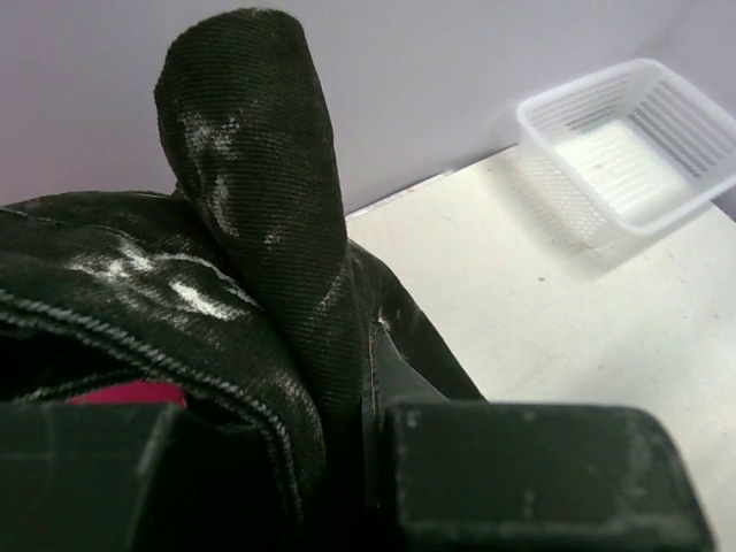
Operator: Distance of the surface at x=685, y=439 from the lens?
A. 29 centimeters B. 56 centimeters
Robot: B
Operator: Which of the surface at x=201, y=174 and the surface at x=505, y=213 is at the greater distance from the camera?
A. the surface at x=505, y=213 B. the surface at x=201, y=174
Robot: A
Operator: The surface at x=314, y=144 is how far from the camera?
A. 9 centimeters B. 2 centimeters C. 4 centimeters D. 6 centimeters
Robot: A
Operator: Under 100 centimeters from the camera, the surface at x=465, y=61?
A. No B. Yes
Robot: B
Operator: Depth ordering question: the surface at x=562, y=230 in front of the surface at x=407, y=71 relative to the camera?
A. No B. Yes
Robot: A
